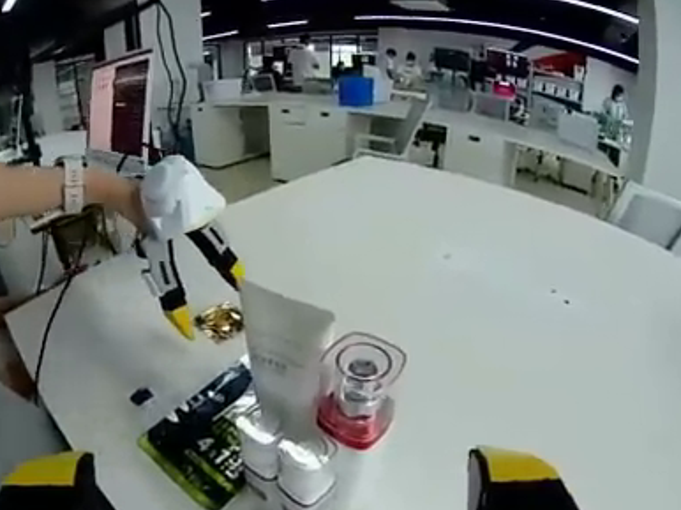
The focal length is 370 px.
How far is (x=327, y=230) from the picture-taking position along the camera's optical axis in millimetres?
703

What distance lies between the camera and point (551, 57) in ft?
14.170

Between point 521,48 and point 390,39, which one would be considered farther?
point 390,39

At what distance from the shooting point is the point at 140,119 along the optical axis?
0.580m

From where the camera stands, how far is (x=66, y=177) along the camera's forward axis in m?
0.293

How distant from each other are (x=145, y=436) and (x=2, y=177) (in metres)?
0.291

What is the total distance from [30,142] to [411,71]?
4.934m

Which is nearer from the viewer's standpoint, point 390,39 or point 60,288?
point 60,288

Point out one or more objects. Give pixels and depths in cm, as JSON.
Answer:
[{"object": "red-collared jar", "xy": [357, 392], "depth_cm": 17.5}]

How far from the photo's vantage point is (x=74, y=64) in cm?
382.6

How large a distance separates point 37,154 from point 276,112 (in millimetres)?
2073

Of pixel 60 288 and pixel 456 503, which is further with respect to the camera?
pixel 60 288

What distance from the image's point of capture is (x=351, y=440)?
0.590 ft

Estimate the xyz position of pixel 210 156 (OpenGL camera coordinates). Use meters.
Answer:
(-1.263, 1.013, -3.475)

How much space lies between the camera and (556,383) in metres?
0.371

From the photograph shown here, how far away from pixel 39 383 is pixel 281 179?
2.972 m

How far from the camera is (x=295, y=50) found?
4.673 metres

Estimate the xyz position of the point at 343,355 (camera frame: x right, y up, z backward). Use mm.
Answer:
(2, -50, -183)
